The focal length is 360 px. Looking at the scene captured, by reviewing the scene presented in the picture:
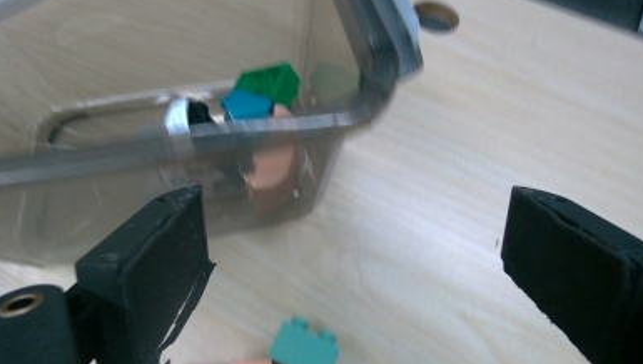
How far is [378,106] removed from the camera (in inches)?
5.11

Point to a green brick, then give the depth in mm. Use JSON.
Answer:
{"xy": [268, 82], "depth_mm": 257}

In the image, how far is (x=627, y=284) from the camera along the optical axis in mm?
60

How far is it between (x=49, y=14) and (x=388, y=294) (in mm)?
349

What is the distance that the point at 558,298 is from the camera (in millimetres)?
76

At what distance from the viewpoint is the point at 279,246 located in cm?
23.6

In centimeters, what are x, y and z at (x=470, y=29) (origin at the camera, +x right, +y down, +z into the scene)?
(14.4, -14.8, 34.8)

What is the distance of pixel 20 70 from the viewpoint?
10.46 inches

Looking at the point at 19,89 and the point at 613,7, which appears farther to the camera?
the point at 613,7

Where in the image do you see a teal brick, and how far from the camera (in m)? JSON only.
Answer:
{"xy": [304, 351], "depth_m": 0.180}

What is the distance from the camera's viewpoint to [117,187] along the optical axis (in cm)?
15.1

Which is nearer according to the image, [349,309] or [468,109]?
[349,309]

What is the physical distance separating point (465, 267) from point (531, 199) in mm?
168

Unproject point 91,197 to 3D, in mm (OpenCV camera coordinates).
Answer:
(-98, 7, 155)

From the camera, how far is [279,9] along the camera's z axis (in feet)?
1.071

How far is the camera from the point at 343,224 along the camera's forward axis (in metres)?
0.245

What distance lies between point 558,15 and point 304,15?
29.6cm

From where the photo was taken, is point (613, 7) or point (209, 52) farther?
point (613, 7)

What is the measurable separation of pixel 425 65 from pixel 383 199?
0.141 m
